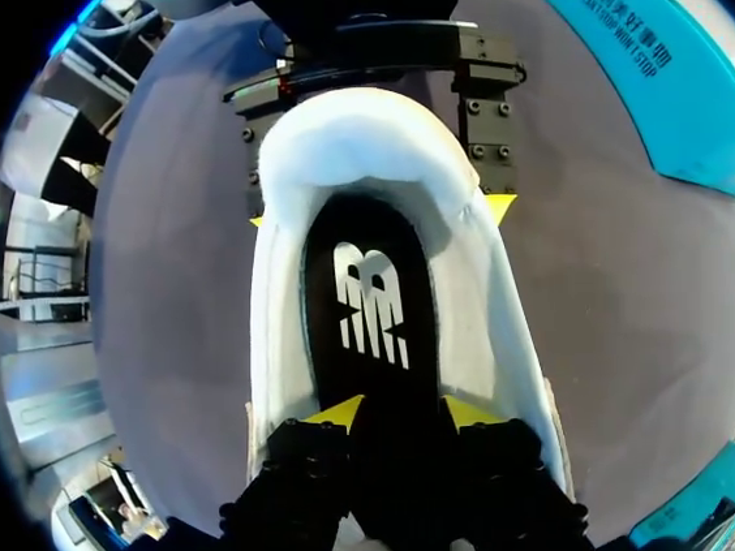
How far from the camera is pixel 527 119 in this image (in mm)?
152

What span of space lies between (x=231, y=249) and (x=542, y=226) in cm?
20.8

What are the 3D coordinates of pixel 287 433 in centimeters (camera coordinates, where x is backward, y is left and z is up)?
(-7.8, 2.8, -5.1)

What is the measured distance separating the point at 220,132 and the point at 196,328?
0.162 metres

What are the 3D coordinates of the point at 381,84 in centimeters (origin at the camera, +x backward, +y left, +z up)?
(-17.0, -0.5, 14.5)

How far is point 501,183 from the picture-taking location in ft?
0.330

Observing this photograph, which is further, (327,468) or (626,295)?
(626,295)

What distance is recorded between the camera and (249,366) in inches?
6.60

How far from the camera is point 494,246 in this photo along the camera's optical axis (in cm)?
7.4

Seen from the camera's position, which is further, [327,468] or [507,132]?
[507,132]

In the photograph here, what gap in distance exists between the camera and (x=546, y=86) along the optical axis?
151 millimetres

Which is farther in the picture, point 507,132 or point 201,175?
point 201,175

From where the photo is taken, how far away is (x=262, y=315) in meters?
0.084

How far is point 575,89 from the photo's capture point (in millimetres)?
147

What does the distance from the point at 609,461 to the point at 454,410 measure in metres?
0.194

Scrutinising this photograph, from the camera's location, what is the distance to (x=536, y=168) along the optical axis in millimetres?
149

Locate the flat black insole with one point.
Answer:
(368,301)

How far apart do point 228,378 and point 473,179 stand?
0.631 feet
